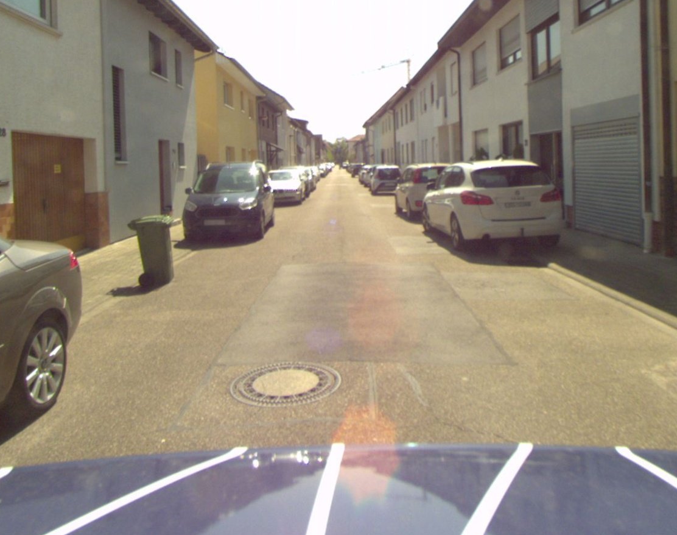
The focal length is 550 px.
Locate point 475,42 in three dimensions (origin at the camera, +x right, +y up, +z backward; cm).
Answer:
(476, 775, -1812)

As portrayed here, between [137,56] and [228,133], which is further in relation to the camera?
[228,133]

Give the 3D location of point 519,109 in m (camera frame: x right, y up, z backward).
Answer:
(4.82, 4.18, -14.22)

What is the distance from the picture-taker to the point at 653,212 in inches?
333

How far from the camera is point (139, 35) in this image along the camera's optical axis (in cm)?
1277

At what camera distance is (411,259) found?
9.78 m

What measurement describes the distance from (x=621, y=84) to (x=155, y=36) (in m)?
11.3

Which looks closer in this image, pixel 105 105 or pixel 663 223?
pixel 663 223

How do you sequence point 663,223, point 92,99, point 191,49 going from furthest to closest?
1. point 191,49
2. point 92,99
3. point 663,223

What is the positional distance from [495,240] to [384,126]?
165ft

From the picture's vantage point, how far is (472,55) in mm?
18900

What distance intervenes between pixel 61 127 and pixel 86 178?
1.59 m

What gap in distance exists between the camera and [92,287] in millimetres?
8395

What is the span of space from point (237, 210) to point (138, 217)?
3.14 meters

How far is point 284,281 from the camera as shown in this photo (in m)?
8.19

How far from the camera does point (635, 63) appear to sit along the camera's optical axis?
8.50m

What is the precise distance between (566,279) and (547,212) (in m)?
1.43

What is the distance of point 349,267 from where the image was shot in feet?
30.0

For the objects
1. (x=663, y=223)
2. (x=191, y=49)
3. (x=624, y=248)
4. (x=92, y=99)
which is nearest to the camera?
(x=663, y=223)

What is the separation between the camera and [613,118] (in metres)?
9.45

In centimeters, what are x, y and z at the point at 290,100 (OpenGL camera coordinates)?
(-394, 1350, -4344)

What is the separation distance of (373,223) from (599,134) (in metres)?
6.84

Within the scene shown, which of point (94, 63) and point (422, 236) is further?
point (422, 236)
